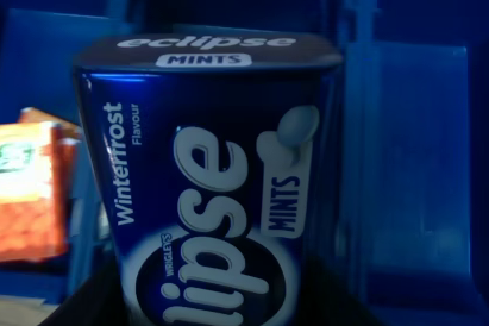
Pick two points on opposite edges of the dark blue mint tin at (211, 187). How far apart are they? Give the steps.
Physical span ≈ 3.4 cm
Edge pixels: (100, 187), (319, 187)
Span in pixels = 319 - 100 = 219 px
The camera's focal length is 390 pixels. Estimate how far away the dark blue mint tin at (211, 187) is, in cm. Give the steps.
Distance from the camera = focal length × physical span / span in pixels = 390 × 3.4 / 219 = 6.1 cm
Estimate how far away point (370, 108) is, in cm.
15.2
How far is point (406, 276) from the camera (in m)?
0.21
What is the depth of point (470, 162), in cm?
22.5
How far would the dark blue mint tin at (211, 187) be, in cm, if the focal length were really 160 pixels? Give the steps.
Distance from the camera = focal length × physical span / span in pixels = 160 × 3.4 / 219 = 2.5 cm
